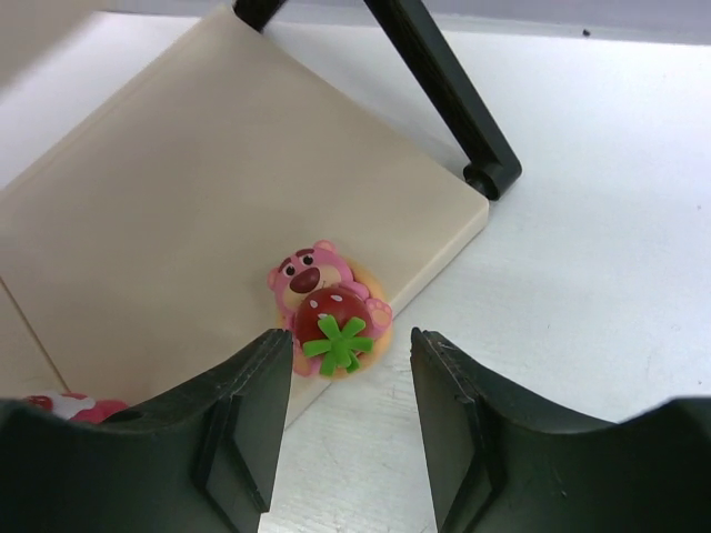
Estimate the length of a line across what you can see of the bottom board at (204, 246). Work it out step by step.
Actual size ≈ 22.5 cm
Edge pixels: (60, 369), (365, 110)
Size in pixels = sqrt((365 - 60)^2 + (369 - 110)^2) = 400 px
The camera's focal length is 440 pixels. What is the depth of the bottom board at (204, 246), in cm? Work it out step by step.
Depth = focal length * actual size / size in pixels = 440 * 22.5 / 400 = 24.8 cm
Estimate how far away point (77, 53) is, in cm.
34.9
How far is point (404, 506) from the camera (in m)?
0.214
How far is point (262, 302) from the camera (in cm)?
23.1
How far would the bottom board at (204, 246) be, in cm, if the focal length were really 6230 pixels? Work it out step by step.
Depth = focal length * actual size / size in pixels = 6230 * 22.5 / 400 = 350.4 cm
